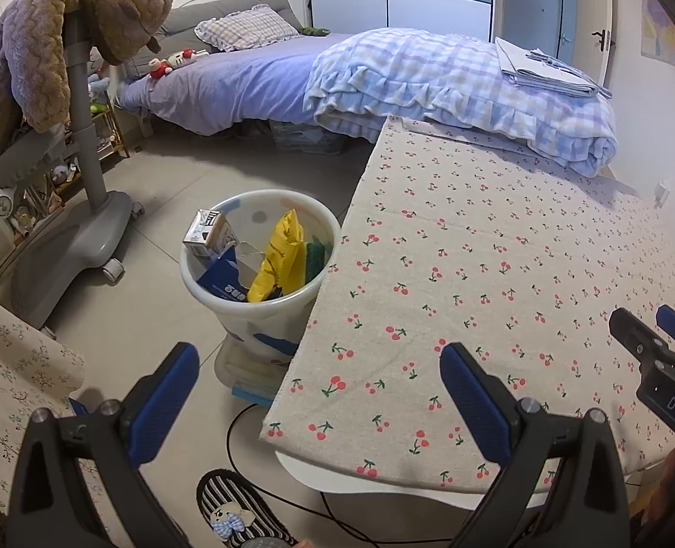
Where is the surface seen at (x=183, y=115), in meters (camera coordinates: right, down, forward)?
(-0.639, -0.665, 0.946)

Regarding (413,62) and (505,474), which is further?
(413,62)

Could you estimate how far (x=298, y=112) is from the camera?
2.305 ft

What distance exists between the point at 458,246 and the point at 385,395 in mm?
180

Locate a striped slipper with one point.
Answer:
(236, 518)

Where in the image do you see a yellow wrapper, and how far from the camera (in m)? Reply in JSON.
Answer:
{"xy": [279, 255], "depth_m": 0.287}

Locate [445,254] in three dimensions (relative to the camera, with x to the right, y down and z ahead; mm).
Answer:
(113, -20, 286)

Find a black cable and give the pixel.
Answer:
(228,443)

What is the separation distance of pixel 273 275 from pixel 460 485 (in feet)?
0.86

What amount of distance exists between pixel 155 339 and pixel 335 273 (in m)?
0.51

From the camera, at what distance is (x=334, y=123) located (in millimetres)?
648

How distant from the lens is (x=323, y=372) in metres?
0.21

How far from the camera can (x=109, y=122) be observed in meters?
1.05

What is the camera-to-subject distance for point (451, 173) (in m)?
0.39

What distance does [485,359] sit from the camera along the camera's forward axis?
0.21 metres

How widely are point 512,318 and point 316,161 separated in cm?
91.8

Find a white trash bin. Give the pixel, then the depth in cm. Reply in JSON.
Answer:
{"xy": [254, 314], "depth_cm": 25.5}

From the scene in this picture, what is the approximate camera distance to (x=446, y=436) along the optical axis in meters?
0.17

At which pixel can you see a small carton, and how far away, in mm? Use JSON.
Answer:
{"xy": [206, 231], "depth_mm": 290}

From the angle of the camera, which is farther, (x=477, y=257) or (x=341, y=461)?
(x=477, y=257)

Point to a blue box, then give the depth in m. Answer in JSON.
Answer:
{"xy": [226, 278], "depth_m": 0.304}

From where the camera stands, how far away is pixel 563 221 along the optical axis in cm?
33.1

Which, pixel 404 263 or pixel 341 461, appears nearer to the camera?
pixel 341 461
